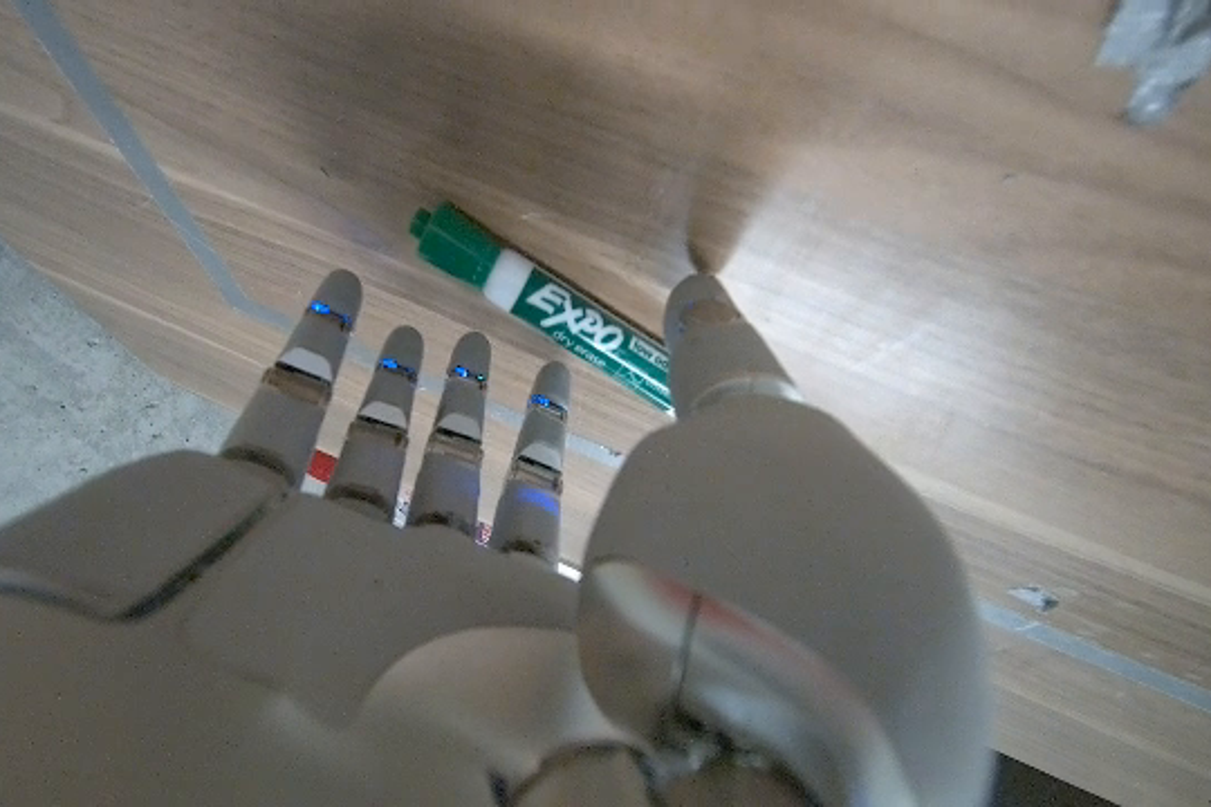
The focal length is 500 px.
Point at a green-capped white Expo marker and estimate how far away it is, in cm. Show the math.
Position in the image: (463, 249)
Opposite edges: (534, 326), (564, 282)
Size in pixels = sqrt((564 - 534)**2 + (326 - 282)**2) = 53 px
Physical size ~ 1.6 cm
Distance from the camera = focal length * physical size / size in pixels = 500 * 1.6 / 53 = 15.1 cm
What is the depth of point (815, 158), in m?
0.106
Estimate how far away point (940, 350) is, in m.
0.133
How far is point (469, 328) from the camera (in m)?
0.213
